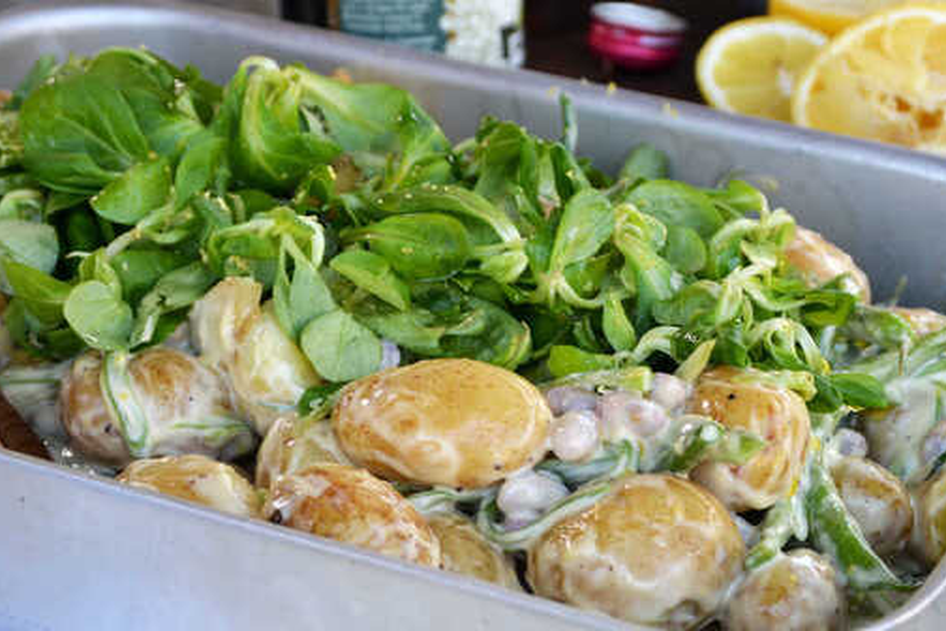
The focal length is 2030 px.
> In the real world, how long is the golden brown potato at (x=443, y=423)? Report lengths in m.
0.054 m
> Confirm or deny: the halved lemon at (x=755, y=64) is wider than 0.03 m.
yes
> Compute the depth of the halved lemon at (x=755, y=64) in camera coordinates. Report lengths in m.
0.789 m
